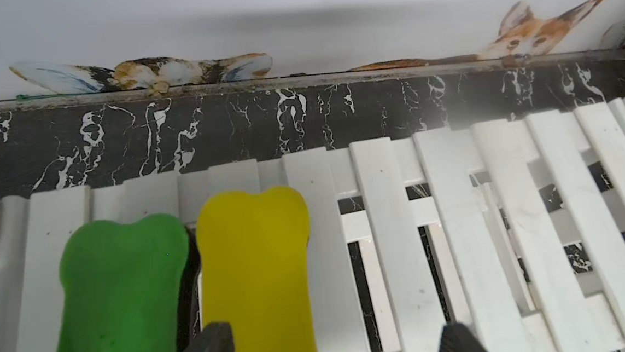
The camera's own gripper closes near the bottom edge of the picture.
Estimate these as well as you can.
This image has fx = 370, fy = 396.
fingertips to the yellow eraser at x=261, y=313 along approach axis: 1.6 centimetres
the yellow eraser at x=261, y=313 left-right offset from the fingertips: 2.4 centimetres to the left
